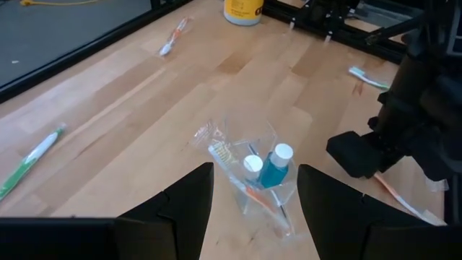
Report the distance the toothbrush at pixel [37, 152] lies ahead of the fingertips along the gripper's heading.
221 millimeters

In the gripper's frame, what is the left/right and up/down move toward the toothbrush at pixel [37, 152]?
left by 307 millimeters and down by 93 millimeters

